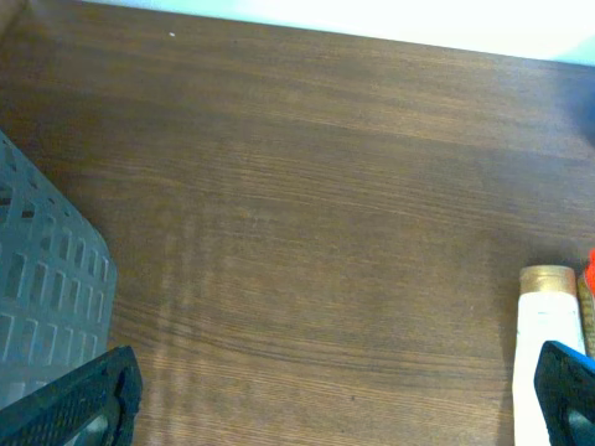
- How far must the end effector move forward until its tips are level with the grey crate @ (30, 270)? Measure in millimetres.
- 152 mm
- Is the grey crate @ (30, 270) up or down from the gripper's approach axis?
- down
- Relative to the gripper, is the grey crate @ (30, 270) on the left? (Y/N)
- Y
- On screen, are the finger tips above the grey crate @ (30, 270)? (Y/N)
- N
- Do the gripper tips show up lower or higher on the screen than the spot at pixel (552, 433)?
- higher
